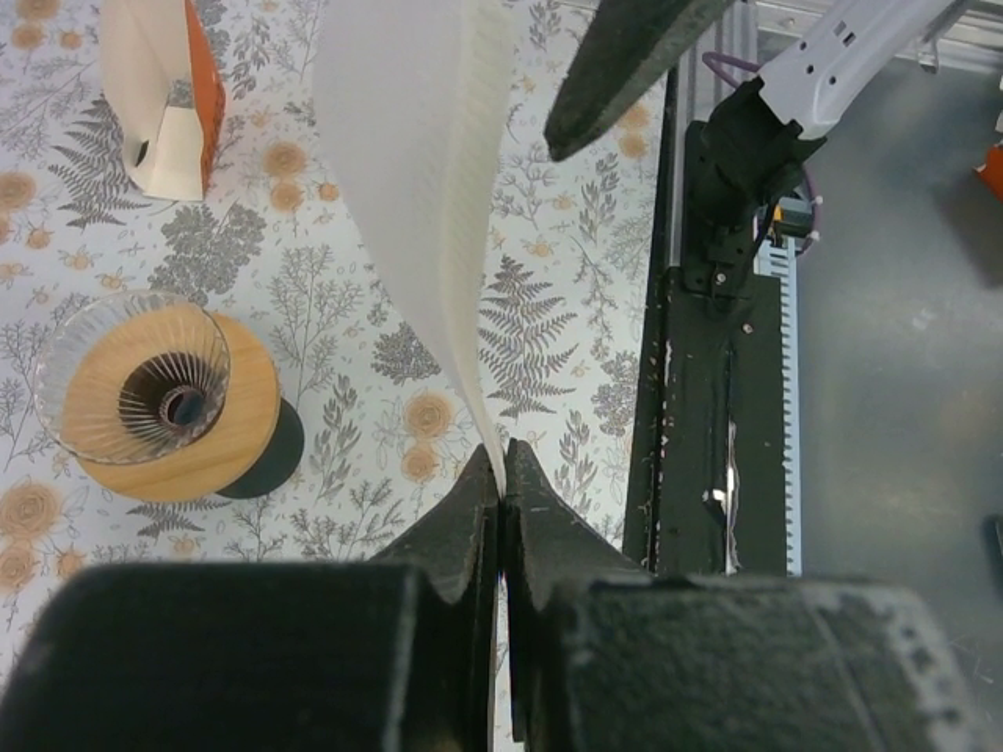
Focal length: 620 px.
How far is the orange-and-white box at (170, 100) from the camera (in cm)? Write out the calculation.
Actual span ≈ 10.0 cm
Opposite edges: (108, 100), (224, 100)
Span in the image = 224 - 108 = 116 px
Depth = focal length · actual span / span in the image = 620 · 10.0 / 116 = 53.4 cm
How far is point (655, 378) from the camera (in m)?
0.571
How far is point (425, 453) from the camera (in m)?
0.515
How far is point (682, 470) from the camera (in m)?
0.532
